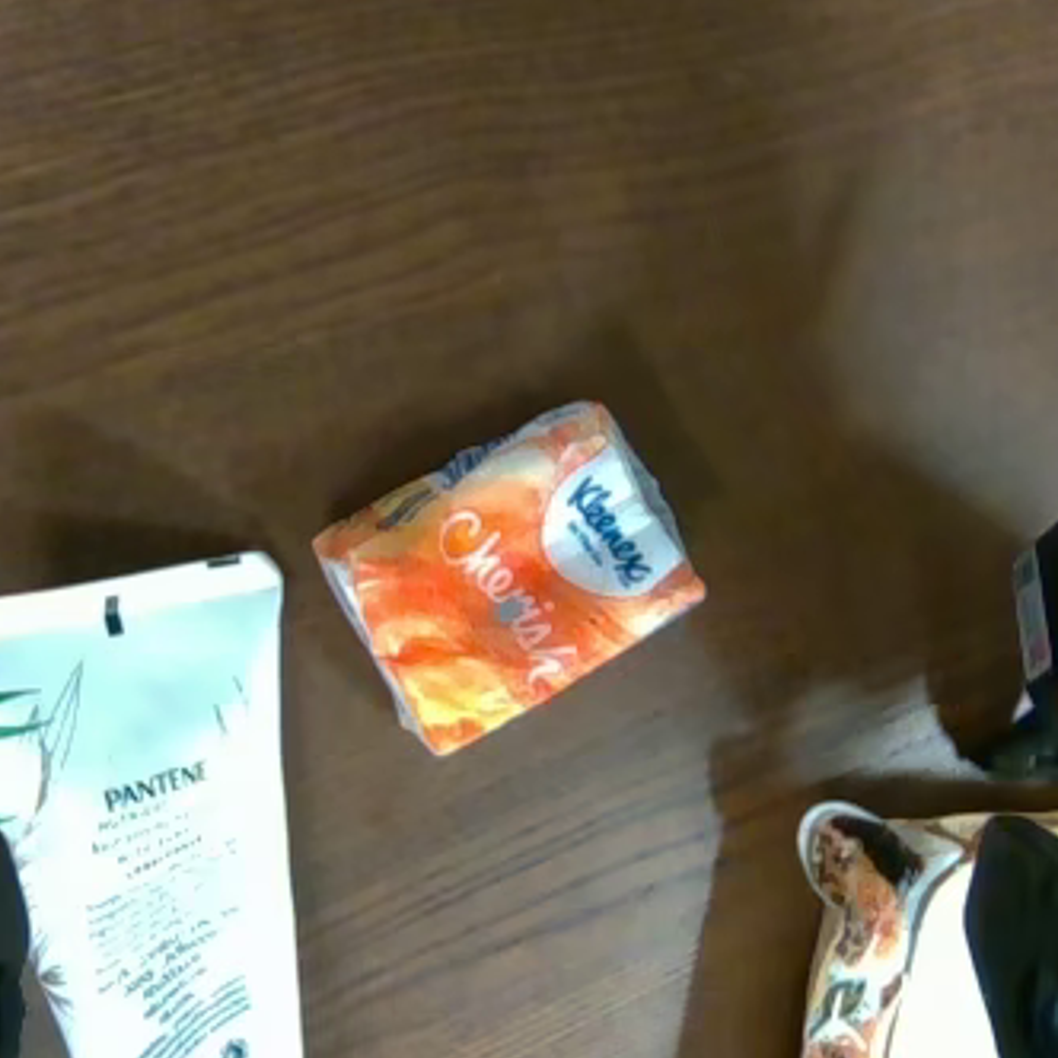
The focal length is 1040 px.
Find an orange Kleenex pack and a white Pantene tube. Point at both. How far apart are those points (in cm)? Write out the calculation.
Orange Kleenex pack: pixel (511, 565), depth: about 22.5 cm
White Pantene tube: pixel (100, 686), depth: about 19.8 cm
Offset in the image plane: about 8.2 cm
Depth offset = 22.5 - 19.8 = 2.7 cm
Straight-line distance = sqrt(offset in the image plane^2 + depth offset^2) = sqrt(8.2^2 + 2.7^2) = 8.6 cm
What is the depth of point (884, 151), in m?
0.274
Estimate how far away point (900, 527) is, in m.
0.287
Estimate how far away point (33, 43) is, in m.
0.209
